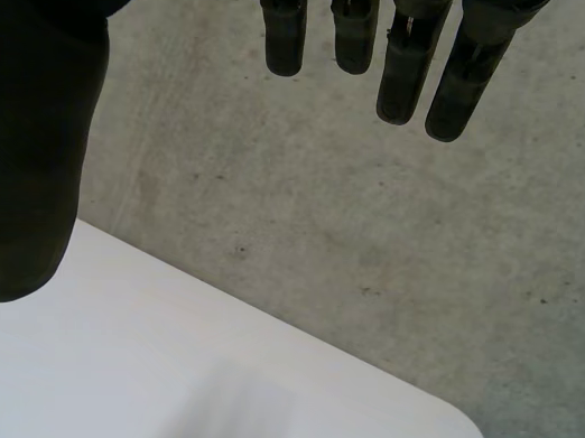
which farther pixel column 387, row 413 vs pixel column 102, row 376: pixel column 387, row 413
pixel column 120, row 126 distance to camera: 685 millimeters
pixel column 156, row 168 z distance from camera: 691 millimeters
pixel column 575, row 205 distance from lens: 629 millimeters
est. distance pixel column 387, row 413 to pixel column 102, row 376: 373 millimeters
distance pixel column 156, row 168 to pixel column 575, row 205: 612 millimeters
distance from pixel column 120, row 126 to pixel column 584, row 255: 711 millimeters
